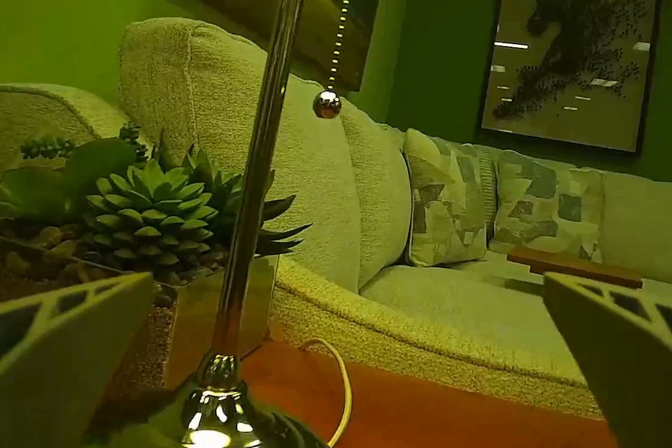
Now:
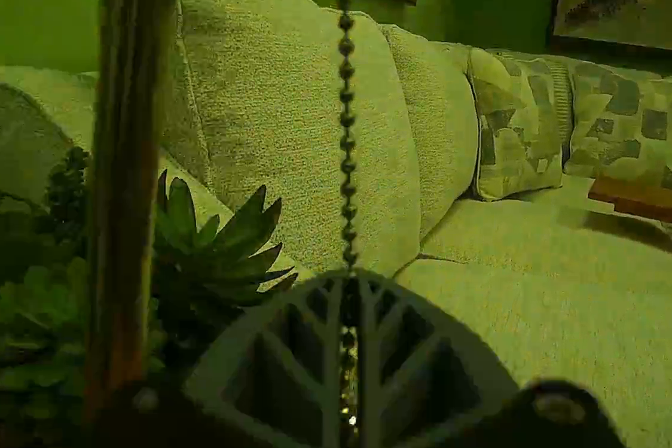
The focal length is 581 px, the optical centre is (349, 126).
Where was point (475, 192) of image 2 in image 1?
[407, 258]
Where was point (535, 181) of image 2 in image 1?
[462, 253]
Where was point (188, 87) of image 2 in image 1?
[191, 108]
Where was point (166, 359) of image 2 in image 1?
[210, 236]
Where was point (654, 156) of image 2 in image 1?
[570, 236]
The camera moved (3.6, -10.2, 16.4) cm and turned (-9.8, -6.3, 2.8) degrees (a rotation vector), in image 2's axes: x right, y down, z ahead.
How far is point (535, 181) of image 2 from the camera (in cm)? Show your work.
Match in image 1: (462, 253)
Lens distortion: small
Corrected for the turn = (462, 253) rotated by (9.8, 6.3, -2.8) degrees = (531, 146)
Disparity in y = 146 - 181 = -35 px
Pixels from centre = 146 - 126 = 20 px
Depth = (focal length * move down - pixels from centre * move ahead) / disparity = (581 * (-10.2) - 20 * 16.4) / (-35) = (-5926.2 - 328) / (-35) = -6254.2 / (-35) = 178.7 cm
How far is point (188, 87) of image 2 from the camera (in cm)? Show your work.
Match in image 1: (191, 108)
Lens distortion: small
Corrected for the turn = (191, 108) rotated by (9.8, 6.3, -2.8) degrees = (253, 15)
Disparity in y = 15 - 87 = -72 px
Pixels from centre = 15 - 126 = -111 px
Depth = (focal length * move down - pixels from centre * move ahead) / disparity = (581 * (-10.2) - (-111) * 16.4) / (-72) = (-5926.2 - (-1820.4)) / (-72) = -4105.8 / (-72) = 57.0 cm
